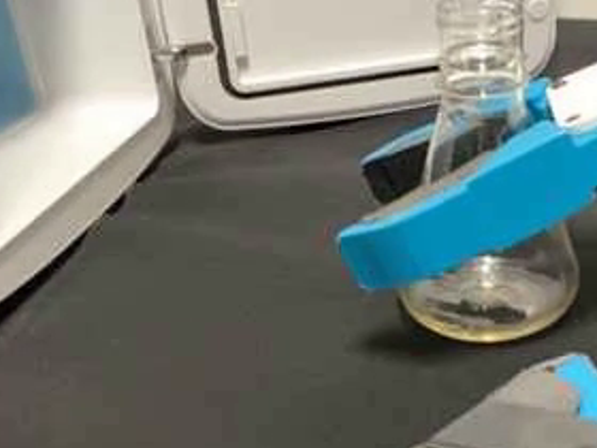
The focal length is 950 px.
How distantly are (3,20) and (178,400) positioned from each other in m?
0.326

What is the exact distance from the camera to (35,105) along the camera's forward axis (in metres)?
0.636

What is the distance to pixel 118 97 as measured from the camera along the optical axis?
0.631 meters

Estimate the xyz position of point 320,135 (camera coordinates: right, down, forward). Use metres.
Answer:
(0.015, -0.058, 0.639)

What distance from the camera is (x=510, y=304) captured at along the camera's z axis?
1.257 feet

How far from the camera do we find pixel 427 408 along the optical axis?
1.158 ft

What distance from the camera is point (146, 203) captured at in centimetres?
56.3

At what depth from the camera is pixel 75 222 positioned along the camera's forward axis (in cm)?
51.6

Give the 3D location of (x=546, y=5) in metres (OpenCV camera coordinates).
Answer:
(0.172, -0.151, 0.655)

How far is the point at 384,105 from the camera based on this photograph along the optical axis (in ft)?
2.155

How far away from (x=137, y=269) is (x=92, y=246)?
0.042m

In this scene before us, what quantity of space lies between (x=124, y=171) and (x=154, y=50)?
3.65 inches

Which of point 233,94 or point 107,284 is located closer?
point 107,284

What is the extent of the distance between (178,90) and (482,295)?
1.033 feet

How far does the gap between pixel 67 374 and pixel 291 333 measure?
0.091 metres

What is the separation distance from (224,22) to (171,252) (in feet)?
0.604

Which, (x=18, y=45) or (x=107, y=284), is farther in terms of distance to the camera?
(x=18, y=45)

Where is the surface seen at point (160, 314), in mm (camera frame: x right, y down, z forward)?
(-61, 42, 444)

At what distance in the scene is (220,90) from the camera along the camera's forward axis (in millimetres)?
633

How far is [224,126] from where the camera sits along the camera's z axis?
640mm
